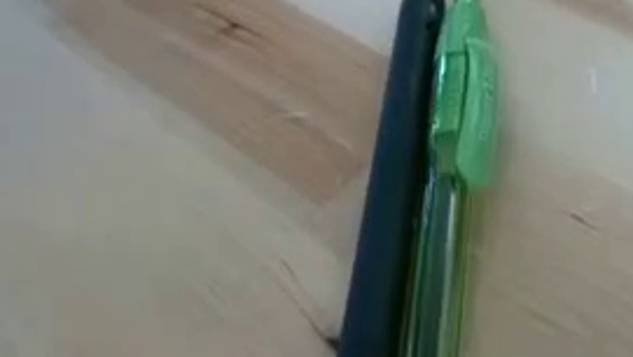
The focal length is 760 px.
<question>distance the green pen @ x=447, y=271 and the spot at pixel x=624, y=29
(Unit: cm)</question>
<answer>approx. 7.0cm</answer>
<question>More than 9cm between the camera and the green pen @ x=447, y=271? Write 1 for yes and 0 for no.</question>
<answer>1</answer>
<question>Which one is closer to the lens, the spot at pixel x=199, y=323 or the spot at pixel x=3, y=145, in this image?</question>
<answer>the spot at pixel x=199, y=323</answer>
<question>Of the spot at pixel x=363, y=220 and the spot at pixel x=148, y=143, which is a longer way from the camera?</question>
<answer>the spot at pixel x=148, y=143</answer>
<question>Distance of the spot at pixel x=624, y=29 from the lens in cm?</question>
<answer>approx. 15.5cm</answer>
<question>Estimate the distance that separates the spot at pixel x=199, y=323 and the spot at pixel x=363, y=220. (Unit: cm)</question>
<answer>approx. 3.5cm</answer>
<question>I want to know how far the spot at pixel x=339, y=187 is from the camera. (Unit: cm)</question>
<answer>approx. 14.9cm</answer>
